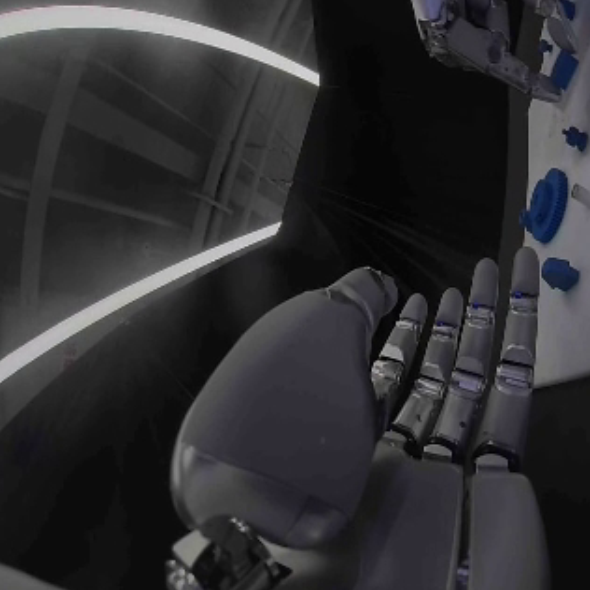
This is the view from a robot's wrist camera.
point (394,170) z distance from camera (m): 1.26
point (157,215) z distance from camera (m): 2.00
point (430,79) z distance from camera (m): 1.02
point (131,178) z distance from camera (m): 1.69
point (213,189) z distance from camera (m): 2.34
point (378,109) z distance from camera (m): 1.28
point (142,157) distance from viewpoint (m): 1.72
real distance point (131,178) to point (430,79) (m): 2.07
